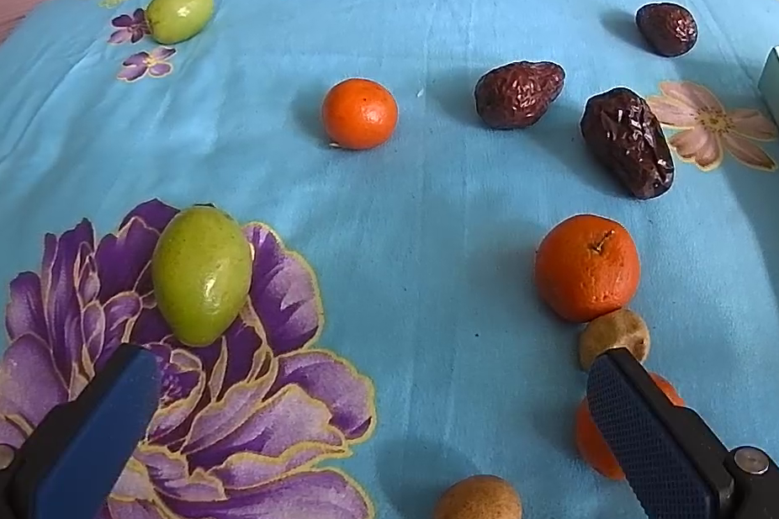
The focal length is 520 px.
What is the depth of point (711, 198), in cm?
20.1
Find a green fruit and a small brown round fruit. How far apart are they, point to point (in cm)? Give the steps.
Green fruit: pixel (203, 255), depth ~ 17.6 cm
Small brown round fruit: pixel (479, 513), depth ~ 12.1 cm
Offset in the image plane ~ 11.1 cm
Depth offset = 17.6 - 12.1 = 5.5 cm
Straight-line distance = sqrt(offset in the image plane**2 + depth offset**2) = sqrt(11.1**2 + 5.5**2) = 12.4 cm
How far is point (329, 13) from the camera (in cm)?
32.5
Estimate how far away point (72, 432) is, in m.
0.069
